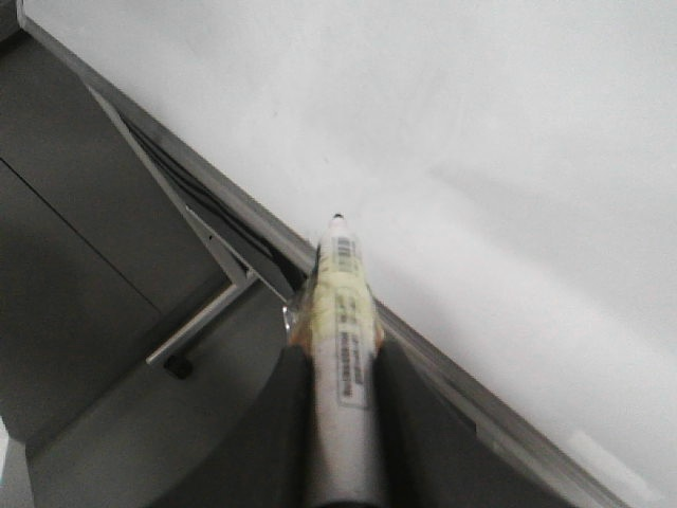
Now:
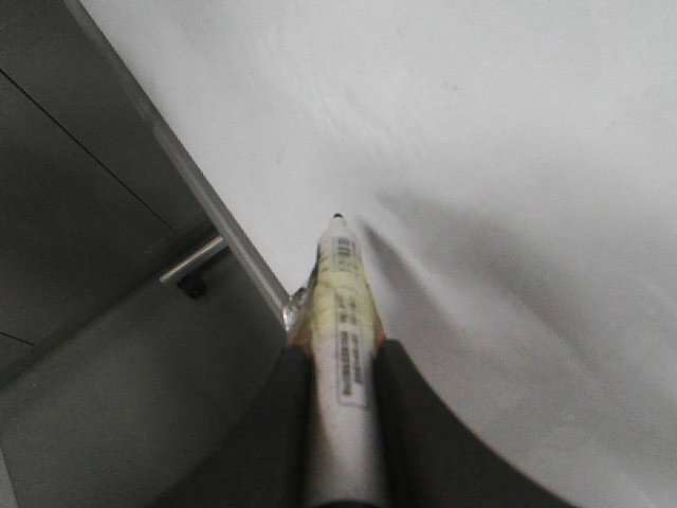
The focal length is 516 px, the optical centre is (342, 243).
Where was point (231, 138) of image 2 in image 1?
[231, 125]
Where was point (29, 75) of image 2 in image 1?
[25, 161]
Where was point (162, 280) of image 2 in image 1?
[148, 362]
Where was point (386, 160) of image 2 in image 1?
[357, 79]
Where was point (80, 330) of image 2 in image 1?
[65, 427]
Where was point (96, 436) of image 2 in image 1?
out of view
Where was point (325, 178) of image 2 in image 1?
[312, 118]
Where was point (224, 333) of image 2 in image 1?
[215, 409]
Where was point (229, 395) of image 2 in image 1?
hidden
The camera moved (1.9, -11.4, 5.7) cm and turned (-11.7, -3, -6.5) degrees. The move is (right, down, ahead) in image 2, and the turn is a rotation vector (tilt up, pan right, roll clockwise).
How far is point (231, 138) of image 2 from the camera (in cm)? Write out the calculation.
Same point in image 1: (231, 125)
Lens distortion: small
With the camera's turn undone = (231, 125) rotated by (11.7, 3, 6.5) degrees = (273, -3)
Shift in y = -3 - 138 = -141 px
Pixels from centre = -3 - 243 = -246 px
Depth = (focal length * move down - pixels from centre * move ahead) / shift = (516 * (-11.4) - (-246) * 5.7) / (-141) = (-5882.4 - (-1402.2)) / (-141) = -4480.2 / (-141) = 31.8 cm
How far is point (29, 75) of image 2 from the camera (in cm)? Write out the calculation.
Same point in image 1: (25, 161)
Lens distortion: small
With the camera's turn undone = (25, 161) rotated by (11.7, 3, 6.5) degrees = (61, 16)
Shift in y = 16 - 75 = -59 px
Pixels from centre = 16 - 243 = -227 px
Depth = (focal length * move down - pixels from centre * move ahead) / shift = (516 * (-11.4) - (-227) * 5.7) / (-59) = (-5882.4 - (-1293.9)) / (-59) = -4588.5 / (-59) = 77.8 cm
